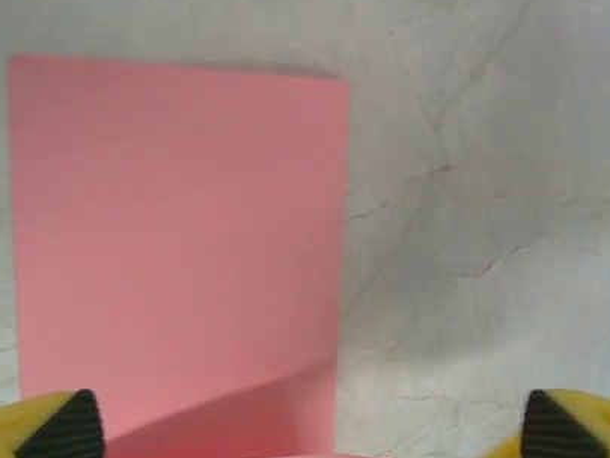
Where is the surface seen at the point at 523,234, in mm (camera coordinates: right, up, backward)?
(99, -2, -268)

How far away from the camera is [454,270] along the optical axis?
0.24m

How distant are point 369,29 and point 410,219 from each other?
0.07 meters

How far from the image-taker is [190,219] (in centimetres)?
16.0

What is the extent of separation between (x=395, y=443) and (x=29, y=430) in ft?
0.59

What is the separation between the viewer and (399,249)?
0.22 m

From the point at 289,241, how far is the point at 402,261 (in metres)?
0.05

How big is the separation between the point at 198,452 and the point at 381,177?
105 mm

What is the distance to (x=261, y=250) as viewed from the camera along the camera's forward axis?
0.580ft

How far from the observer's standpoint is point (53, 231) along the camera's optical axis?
13.8cm

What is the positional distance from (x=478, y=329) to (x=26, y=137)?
0.644ft

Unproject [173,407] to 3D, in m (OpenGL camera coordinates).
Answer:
(-0.036, -0.049, -0.166)

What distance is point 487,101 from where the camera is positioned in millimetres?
237

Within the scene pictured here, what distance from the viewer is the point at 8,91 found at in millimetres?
127

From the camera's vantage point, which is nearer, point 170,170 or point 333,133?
point 170,170

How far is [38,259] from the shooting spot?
13.7 centimetres

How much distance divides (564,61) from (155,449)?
238 mm

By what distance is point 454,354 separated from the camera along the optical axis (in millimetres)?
247

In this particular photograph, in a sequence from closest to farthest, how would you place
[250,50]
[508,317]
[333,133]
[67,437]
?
1. [67,437]
2. [250,50]
3. [333,133]
4. [508,317]

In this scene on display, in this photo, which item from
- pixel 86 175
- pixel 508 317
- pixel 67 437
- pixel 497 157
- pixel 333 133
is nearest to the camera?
pixel 67 437

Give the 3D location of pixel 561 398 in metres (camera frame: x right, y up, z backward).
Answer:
(0.036, -0.024, -0.084)

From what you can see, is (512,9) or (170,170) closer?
(170,170)
